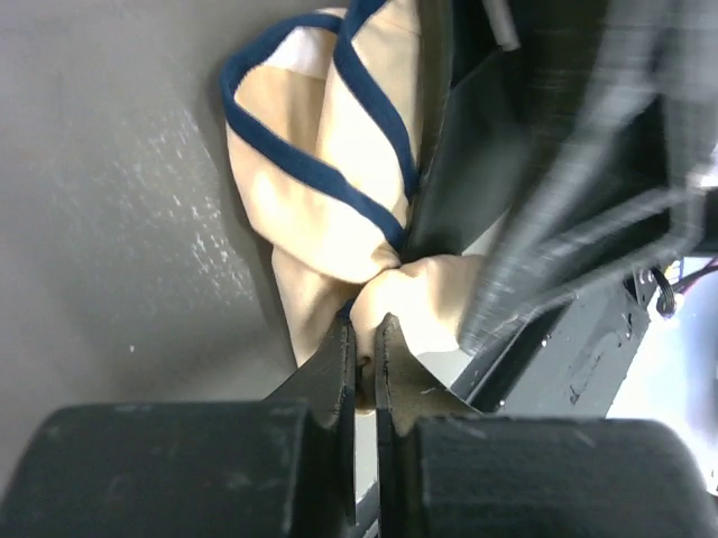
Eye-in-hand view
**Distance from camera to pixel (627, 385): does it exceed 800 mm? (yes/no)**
no

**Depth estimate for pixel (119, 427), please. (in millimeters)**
33 mm

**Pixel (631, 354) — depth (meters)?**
0.365 m

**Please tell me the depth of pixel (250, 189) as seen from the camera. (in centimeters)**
12.5 cm

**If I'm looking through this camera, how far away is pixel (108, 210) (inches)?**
4.3 in

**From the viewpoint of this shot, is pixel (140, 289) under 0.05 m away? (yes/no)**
no

